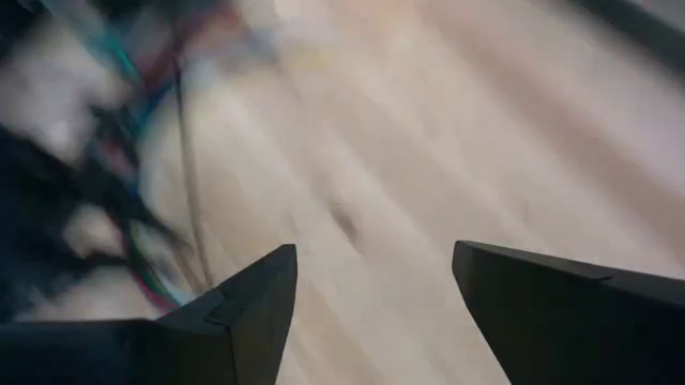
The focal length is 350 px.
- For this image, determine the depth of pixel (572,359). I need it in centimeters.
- ~6.2 centimeters
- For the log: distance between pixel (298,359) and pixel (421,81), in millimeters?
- ~225 millimeters
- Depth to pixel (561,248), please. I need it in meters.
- ~0.214 meters
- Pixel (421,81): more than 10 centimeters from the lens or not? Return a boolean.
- True
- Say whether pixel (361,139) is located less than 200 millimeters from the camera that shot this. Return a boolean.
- False
